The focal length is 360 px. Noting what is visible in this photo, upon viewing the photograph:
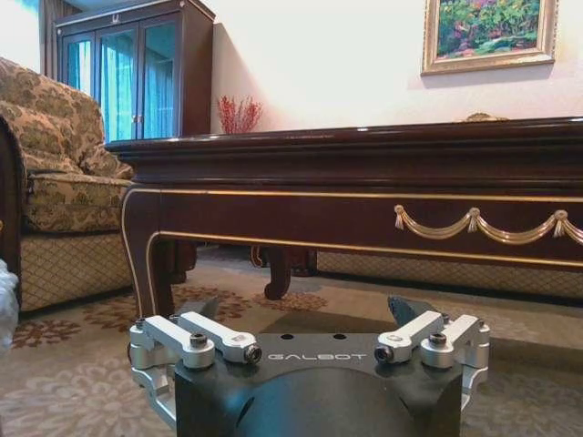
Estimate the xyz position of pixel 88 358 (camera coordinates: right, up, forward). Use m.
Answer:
(-0.479, -0.330, 0.852)

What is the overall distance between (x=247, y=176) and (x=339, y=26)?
2.577 metres

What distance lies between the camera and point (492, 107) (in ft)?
7.782

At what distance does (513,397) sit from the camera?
732 mm

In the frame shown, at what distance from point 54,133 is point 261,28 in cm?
210.3

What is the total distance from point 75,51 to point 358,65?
2.688m

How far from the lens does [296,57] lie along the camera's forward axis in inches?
114.16

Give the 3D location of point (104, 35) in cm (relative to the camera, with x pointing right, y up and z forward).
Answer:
(-164.8, 167.2, 317.2)

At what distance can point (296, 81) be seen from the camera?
2902 mm

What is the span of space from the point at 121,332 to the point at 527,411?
0.999 metres

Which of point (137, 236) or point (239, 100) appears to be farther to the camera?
point (239, 100)

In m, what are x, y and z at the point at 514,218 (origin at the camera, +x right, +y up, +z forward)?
(0.331, 0.004, 0.516)

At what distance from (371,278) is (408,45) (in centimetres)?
176.9

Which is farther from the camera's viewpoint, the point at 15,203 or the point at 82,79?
the point at 82,79

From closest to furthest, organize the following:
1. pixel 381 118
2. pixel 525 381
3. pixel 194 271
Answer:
pixel 525 381, pixel 194 271, pixel 381 118

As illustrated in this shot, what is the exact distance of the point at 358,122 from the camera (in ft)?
8.707

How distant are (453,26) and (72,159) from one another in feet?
8.283

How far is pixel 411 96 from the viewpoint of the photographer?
256.8 centimetres

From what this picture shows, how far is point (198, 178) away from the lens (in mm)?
720

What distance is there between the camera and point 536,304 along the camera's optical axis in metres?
1.513

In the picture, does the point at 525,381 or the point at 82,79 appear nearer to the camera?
the point at 525,381

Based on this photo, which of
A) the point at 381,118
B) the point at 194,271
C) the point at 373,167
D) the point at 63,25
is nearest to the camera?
the point at 373,167

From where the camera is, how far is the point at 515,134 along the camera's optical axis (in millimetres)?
490
